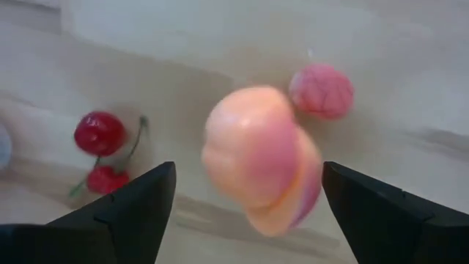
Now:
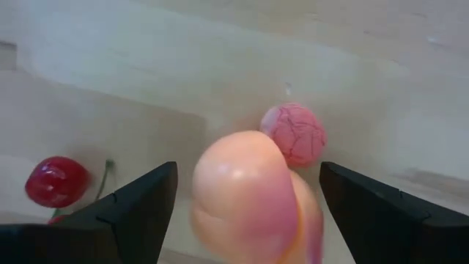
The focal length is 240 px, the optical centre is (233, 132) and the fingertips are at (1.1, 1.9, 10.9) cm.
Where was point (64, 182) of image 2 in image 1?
[105, 134]
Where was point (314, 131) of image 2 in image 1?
[340, 88]
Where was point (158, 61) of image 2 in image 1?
[189, 24]
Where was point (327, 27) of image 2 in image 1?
out of view
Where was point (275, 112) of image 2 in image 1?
[302, 72]
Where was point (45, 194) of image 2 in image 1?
[90, 143]
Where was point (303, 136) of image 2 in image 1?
[330, 93]
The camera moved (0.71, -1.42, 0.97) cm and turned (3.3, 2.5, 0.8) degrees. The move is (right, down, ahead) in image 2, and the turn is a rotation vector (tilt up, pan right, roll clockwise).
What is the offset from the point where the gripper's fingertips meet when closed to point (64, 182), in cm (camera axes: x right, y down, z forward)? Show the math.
In image 1: (105, 134)
Lens distortion: small
With the camera's turn undone = (105, 134) rotated by (-3.3, -2.5, -0.8) degrees = (91, 150)
Disparity in y = 150 - 182 = -32 px
Pixels from centre = 150 - 132 = 18 px
Depth = (focal length · move down - pixels from centre · move ahead) / disparity = (240 · (-1.42) - 18 · 0.97) / (-32) = (-340.8 - 17.46) / (-32) = -358.26 / (-32) = 11.2 cm
Right of the camera = (x - centre x) · depth / focal length = (64 - 233) · 11.2 / 240 = -7.9 cm
Down from the camera = (y - centre y) · depth / focal length = (182 - 132) · 11.2 / 240 = 2.3 cm
Offset = (right, down, depth) - fingertips = (-7.9, 2.3, 11.2) - (1.1, 1.9, 10.9) = (-9.0, 0.4, 0.3) cm
Is that point where the fingertips would close? no
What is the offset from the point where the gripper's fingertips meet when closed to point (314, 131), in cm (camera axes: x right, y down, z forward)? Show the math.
In image 1: (340, 88)
Lens distortion: small
With the camera's turn undone = (340, 88) rotated by (-3.3, -2.5, -0.8) degrees = (326, 101)
Disparity in y = 101 - 131 = -30 px
Pixels from centre = 101 - 132 = -31 px
Depth = (focal length · move down - pixels from centre · move ahead) / disparity = (240 · (-1.42) - (-31) · 0.97) / (-30) = (-340.8 - (-30.07)) / (-30) = -310.73 / (-30) = 10.4 cm
Right of the camera = (x - centre x) · depth / focal length = (314 - 233) · 10.4 / 240 = 3.5 cm
Down from the camera = (y - centre y) · depth / focal length = (131 - 132) · 10.4 / 240 = 0.0 cm
Offset = (right, down, depth) - fingertips = (3.5, 0.0, 10.4) - (1.1, 1.9, 10.9) = (2.4, -1.9, -0.5) cm
Is that point where the fingertips would close? no
